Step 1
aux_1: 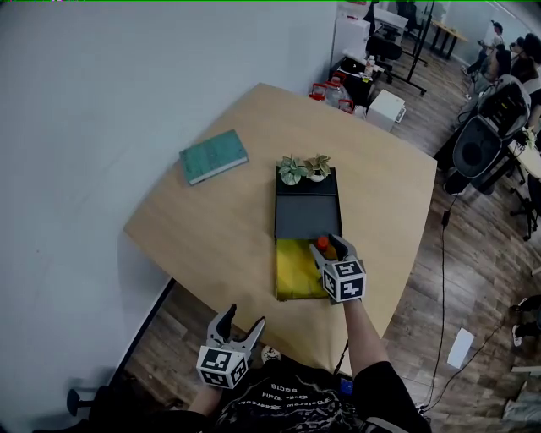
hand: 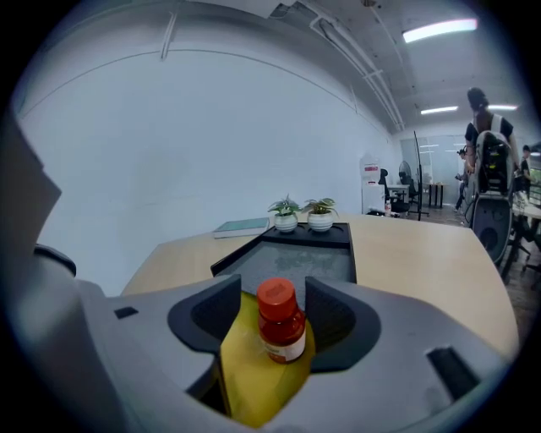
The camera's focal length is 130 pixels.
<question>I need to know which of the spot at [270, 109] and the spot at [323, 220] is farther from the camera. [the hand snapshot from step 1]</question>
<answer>Farther: the spot at [270, 109]</answer>
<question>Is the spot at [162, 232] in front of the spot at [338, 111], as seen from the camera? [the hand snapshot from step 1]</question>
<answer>Yes</answer>
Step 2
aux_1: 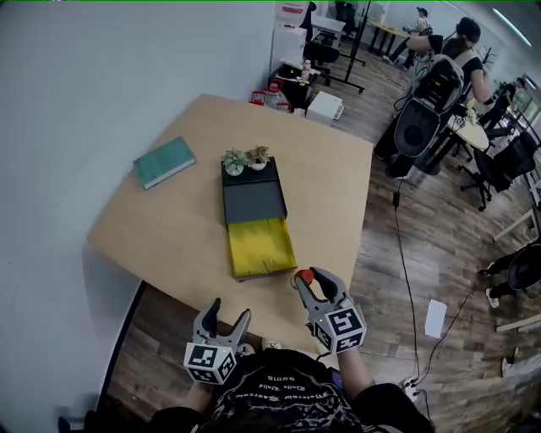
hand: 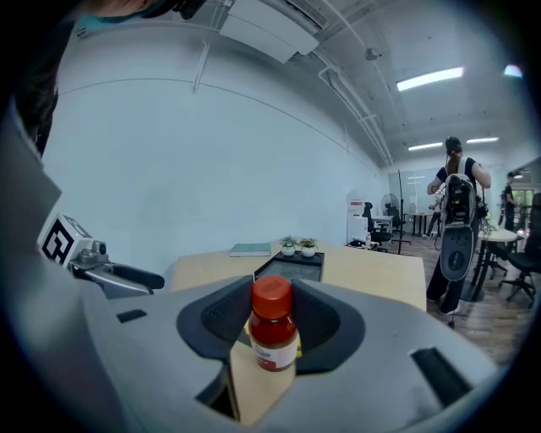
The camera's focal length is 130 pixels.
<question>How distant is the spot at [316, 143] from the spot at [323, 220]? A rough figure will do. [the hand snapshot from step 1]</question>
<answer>Close to 116 centimetres.</answer>
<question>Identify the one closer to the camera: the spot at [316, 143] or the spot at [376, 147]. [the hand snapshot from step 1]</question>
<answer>It's the spot at [316, 143].</answer>
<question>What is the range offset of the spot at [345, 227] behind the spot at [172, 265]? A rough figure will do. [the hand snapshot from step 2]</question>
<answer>Depth difference is 135 centimetres.</answer>
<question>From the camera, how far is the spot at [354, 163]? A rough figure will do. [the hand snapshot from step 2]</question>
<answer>243 centimetres, roughly.</answer>
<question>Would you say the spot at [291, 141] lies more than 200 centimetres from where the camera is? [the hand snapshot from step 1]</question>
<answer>No</answer>
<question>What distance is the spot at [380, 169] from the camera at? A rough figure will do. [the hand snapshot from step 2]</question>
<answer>Around 420 centimetres.</answer>
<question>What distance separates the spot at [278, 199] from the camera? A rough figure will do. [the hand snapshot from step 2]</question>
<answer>Roughly 120 centimetres from the viewpoint.</answer>
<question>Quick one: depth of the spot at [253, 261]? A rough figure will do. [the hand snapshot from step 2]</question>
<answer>The depth is 68 centimetres.</answer>
